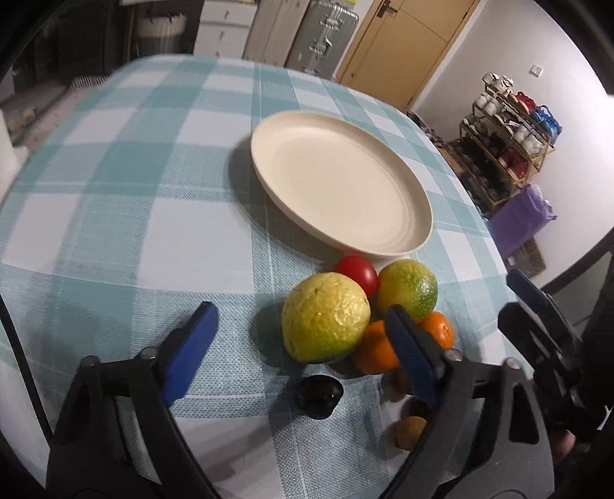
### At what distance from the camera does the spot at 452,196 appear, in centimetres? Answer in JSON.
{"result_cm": 39.5}

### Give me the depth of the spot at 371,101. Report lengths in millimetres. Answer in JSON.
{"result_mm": 548}

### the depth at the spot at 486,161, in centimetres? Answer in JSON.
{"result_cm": 143.3}

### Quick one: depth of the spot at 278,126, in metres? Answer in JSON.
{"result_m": 0.254}

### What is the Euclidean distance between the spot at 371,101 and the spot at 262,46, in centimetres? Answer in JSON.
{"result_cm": 145.2}

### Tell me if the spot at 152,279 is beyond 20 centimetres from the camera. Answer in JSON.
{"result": false}

